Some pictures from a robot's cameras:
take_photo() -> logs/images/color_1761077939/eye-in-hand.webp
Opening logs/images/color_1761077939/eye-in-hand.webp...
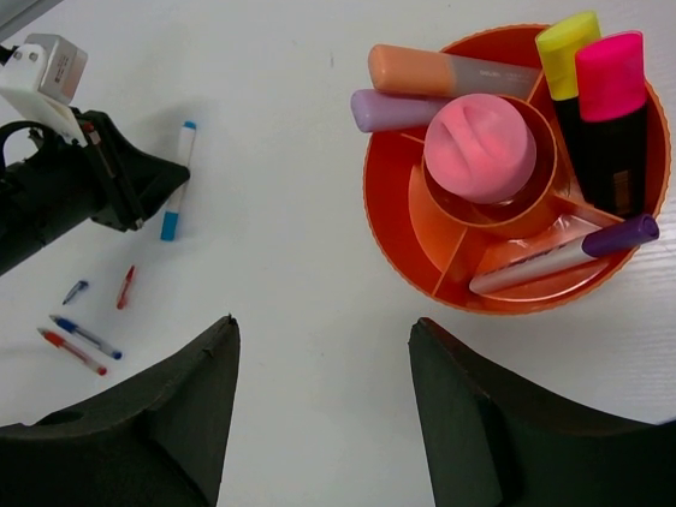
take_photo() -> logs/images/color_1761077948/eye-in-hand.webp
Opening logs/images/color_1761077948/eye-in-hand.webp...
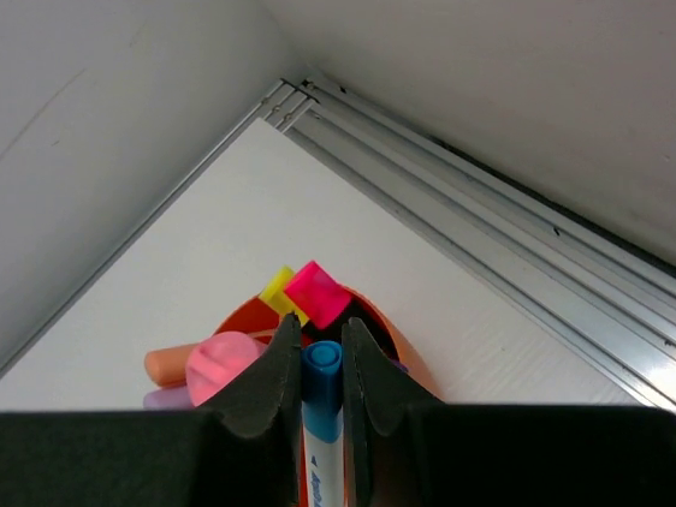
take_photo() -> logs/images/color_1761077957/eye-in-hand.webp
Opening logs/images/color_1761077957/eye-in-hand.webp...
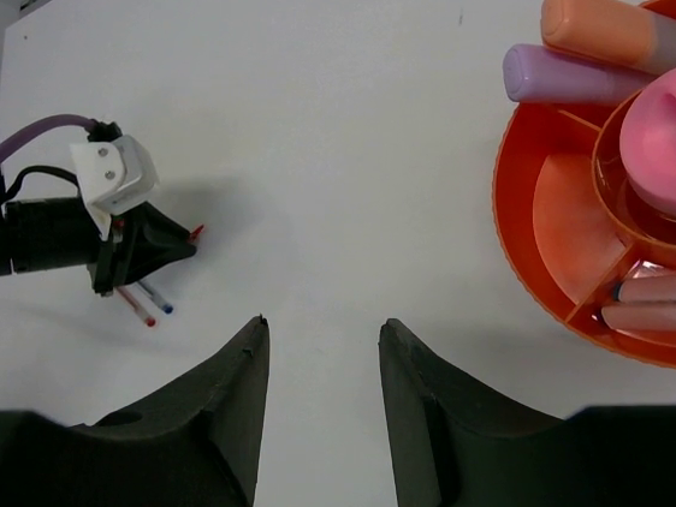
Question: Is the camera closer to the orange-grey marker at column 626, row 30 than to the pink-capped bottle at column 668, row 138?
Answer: No.

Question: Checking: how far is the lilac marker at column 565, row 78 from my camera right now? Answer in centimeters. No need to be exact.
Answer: 19 centimetres.

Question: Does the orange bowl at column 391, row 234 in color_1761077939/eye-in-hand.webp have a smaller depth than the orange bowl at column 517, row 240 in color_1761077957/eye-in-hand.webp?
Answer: No.

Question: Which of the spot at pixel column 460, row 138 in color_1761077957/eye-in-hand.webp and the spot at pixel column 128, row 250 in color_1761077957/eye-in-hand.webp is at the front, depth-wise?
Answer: The spot at pixel column 460, row 138 in color_1761077957/eye-in-hand.webp.

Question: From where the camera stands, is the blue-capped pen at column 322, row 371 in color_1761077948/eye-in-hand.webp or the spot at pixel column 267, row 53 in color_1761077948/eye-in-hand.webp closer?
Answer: The blue-capped pen at column 322, row 371 in color_1761077948/eye-in-hand.webp.

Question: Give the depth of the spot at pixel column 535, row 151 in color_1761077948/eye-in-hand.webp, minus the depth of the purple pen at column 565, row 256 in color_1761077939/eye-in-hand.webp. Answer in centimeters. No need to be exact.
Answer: 12 centimetres.

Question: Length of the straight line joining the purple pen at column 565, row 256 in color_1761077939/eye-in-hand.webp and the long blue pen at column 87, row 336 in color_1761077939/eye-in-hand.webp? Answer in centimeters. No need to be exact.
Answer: 52 centimetres.

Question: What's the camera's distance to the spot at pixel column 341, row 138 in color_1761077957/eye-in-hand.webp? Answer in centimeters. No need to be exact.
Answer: 39 centimetres.

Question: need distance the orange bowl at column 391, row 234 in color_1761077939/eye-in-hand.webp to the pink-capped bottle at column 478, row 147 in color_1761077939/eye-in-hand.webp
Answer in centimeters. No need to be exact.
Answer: 12 centimetres.

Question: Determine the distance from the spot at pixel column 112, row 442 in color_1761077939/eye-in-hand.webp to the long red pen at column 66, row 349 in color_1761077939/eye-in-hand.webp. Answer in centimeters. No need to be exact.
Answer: 58 centimetres.

